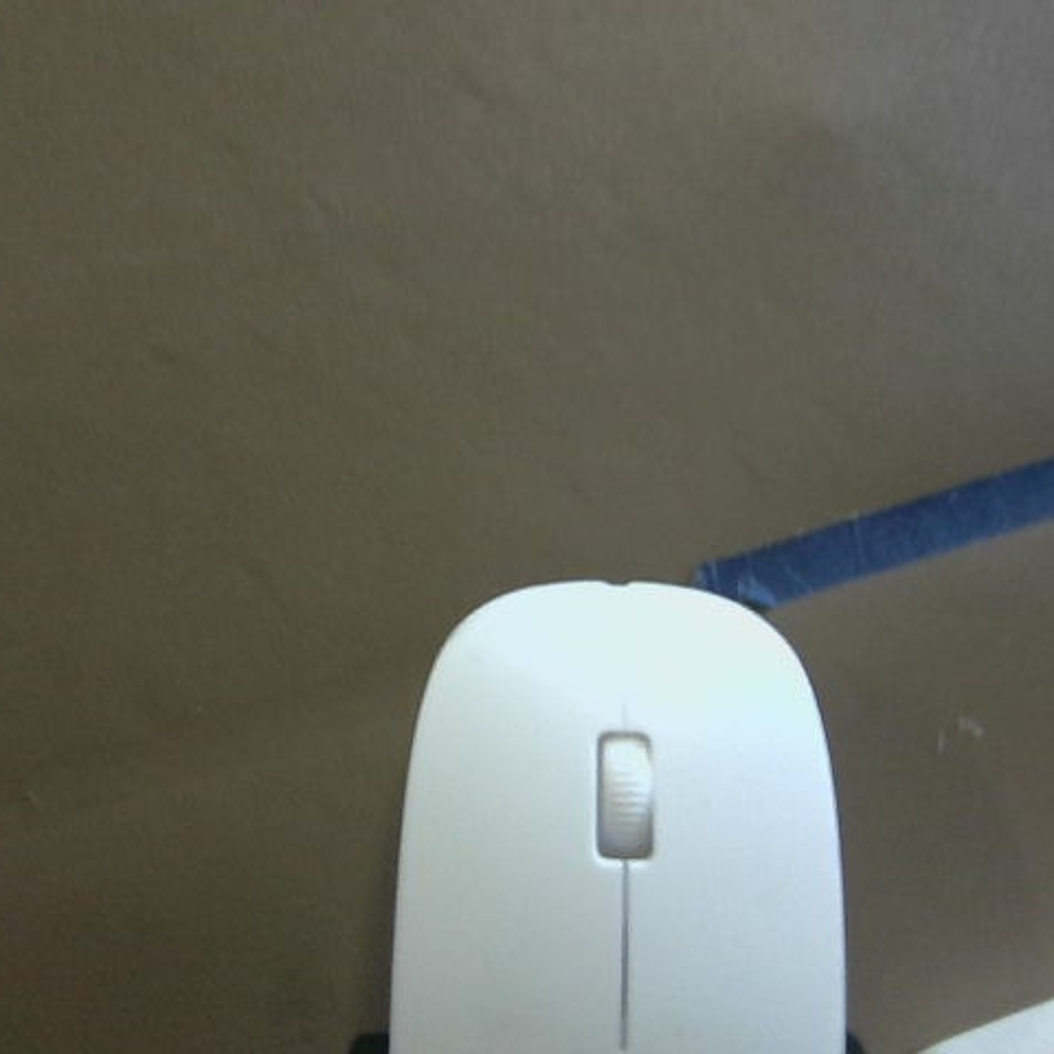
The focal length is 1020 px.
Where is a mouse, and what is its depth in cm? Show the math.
Position in the image: (622, 879)
Endpoints: (402, 817), (835, 817)
Size in pixels = 835 - 402 = 433 px
Actual size ≈ 5.6 cm
Depth = focal length · actual size / size in pixels = 1020 · 5.6 / 433 = 13.2 cm
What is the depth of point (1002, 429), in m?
0.174
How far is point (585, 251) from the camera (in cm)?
17.1
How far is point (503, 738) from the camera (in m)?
0.136
